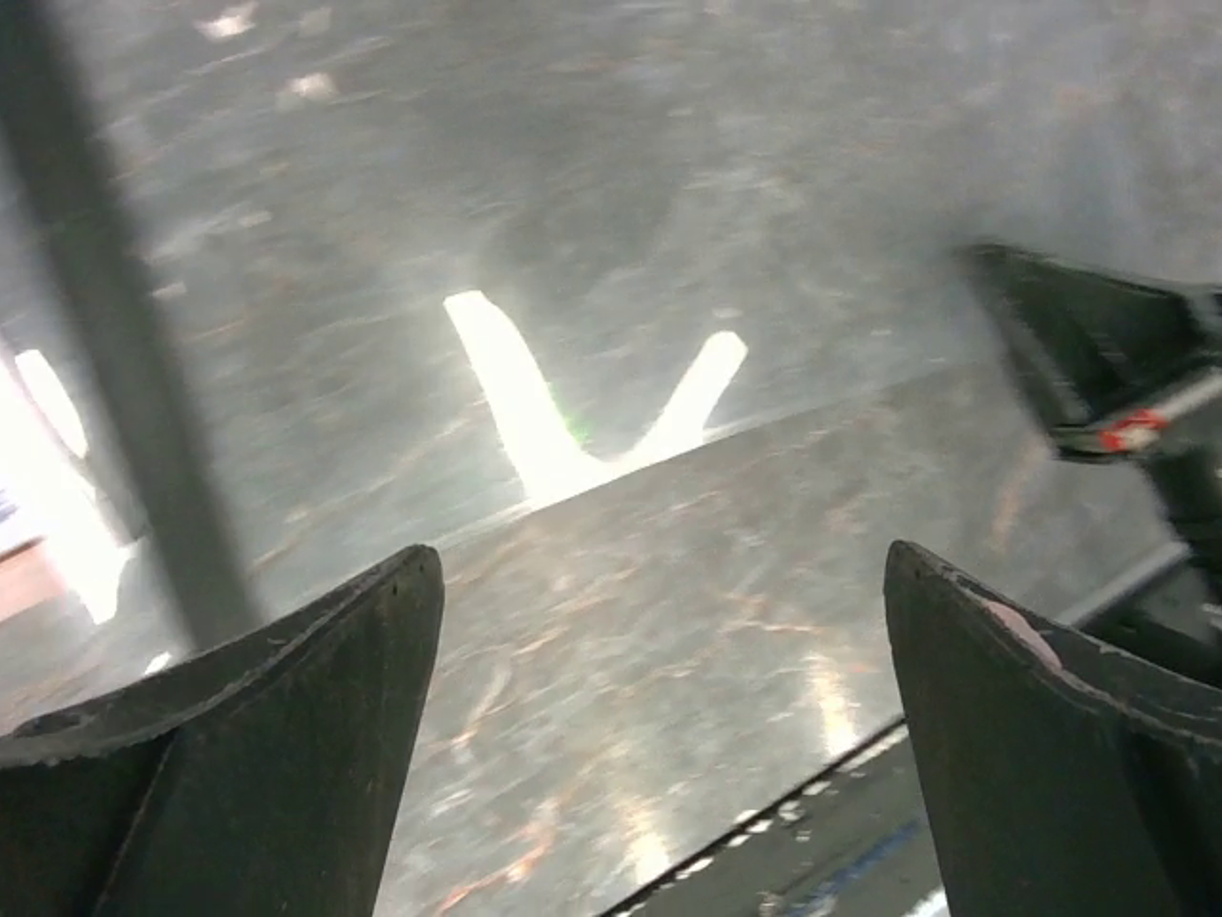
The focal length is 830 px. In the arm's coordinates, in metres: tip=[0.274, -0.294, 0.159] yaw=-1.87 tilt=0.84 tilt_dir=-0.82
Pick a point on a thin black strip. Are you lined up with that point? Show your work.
Thin black strip: pixel (35, 100)
Where the gripper would land if lowered vertically: (448, 446)
Gap right in the image ≈ -0.102 m
Gap up in the image ≈ 0.098 m
Image right, in the arm's axes = (cos(yaw), sin(yaw)) = (cos(-1.87), sin(-1.87)) = (-0.295, -0.956)
Image up, in the arm's axes = (-sin(yaw), cos(yaw)) = (0.956, -0.295)
Move = gap right × image right + gap up × image up = -0.102 × (-0.295, -0.956) + 0.098 × (0.956, -0.295) = (0.124, 0.069) m
New position = tip + move = (0.274, -0.294) + (0.124, 0.069) = (0.398, -0.225) m
Length of the move = √(0.124² + 0.069²) = 0.142 m
Lined up (within 0.02 m)? 0.142 ≥ 0.02, so no
